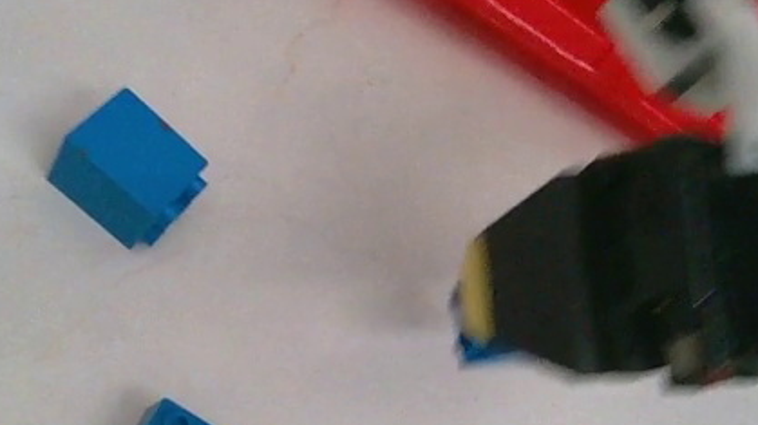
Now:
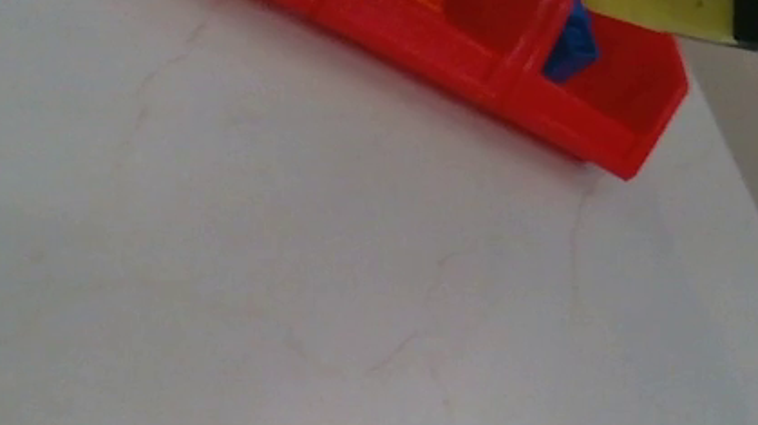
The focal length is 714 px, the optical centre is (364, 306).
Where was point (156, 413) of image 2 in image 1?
[293, 335]
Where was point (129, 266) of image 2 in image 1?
[276, 203]
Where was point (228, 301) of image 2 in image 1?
[357, 244]
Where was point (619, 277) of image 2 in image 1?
hidden
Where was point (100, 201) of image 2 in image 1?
[254, 142]
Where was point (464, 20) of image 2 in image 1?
[577, 8]
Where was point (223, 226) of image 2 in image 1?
[355, 177]
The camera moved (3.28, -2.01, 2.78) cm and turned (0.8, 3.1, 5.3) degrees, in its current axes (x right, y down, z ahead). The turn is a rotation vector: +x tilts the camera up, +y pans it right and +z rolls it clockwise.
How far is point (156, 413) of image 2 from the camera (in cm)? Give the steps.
In image 1: (293, 335)
Lens distortion: small
Without the rotation = (293, 335) rotated by (-0.8, -3.1, -5.3) degrees = (257, 353)
Parallax in x = 257 − 156 = 101 px
Pixels from centre = 257 − 364 = -107 px
Depth = (focal length × move right − pixels from centre × move ahead) / parallax = (714 × 3.28 − (-107) × 2.78) / 101 = (2341.92 − (-297.46)) / 101 = 2639.38 / 101 = 26.1 cm
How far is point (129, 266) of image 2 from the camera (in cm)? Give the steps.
In image 1: (276, 203)
Lens distortion: small
Without the rotation = (276, 203) rotated by (-0.8, -3.1, -5.3) degrees = (228, 223)
Parallax in x = 228 − 129 = 99 px
Pixels from centre = 228 − 364 = -136 px
Depth = (focal length × move right − pixels from centre × move ahead) / parallax = (714 × 3.28 − (-136) × 2.78) / 99 = (2341.92 − (-378.08)) / 99 = 2720 / 99 = 27.5 cm
